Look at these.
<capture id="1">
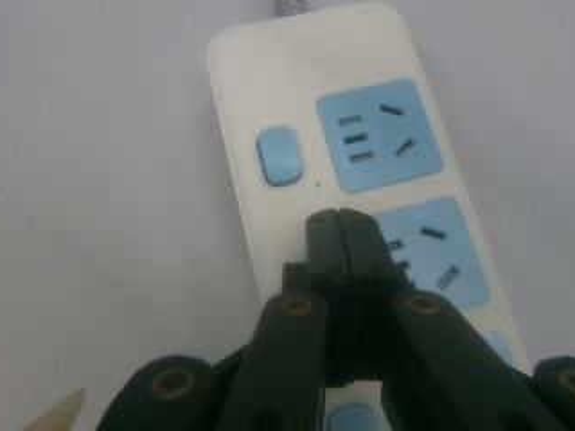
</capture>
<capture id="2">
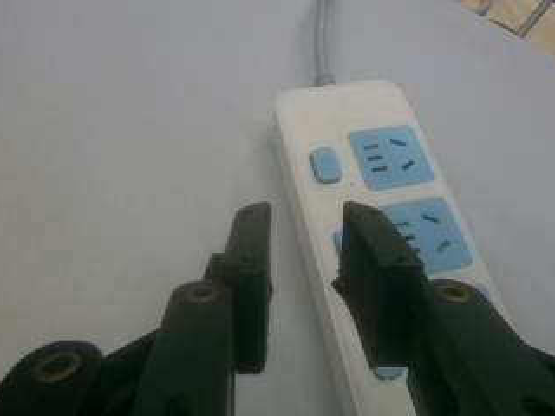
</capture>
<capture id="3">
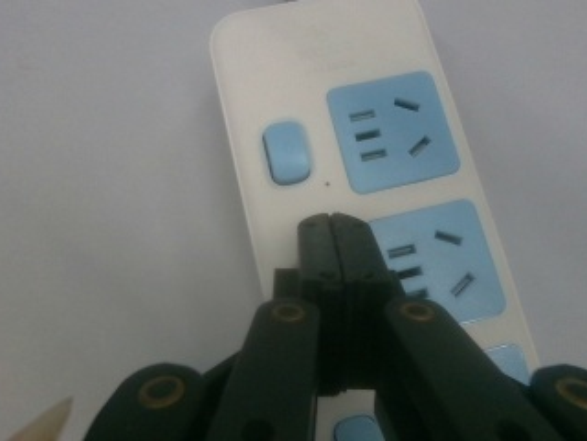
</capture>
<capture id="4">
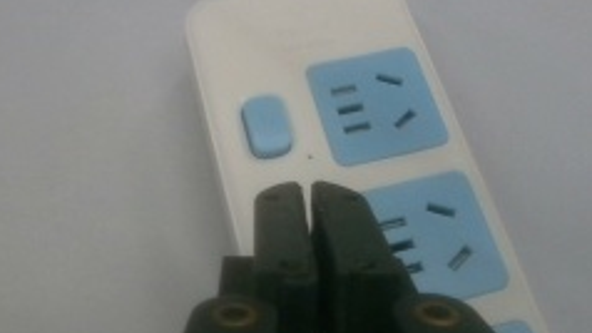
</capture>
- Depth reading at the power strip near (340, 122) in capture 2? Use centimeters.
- ~18.8 cm
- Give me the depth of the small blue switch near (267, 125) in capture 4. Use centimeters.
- ~15.1 cm
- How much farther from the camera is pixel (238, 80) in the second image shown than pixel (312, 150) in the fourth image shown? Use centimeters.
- 8.5 cm
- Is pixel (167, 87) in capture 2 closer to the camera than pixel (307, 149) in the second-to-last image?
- Nope
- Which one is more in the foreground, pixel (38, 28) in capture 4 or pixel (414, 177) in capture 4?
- Pixel (414, 177) in capture 4
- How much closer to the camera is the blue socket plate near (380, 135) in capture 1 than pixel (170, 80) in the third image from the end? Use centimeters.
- 11.0 cm
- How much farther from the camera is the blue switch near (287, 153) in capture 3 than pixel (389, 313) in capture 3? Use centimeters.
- ~4.5 cm
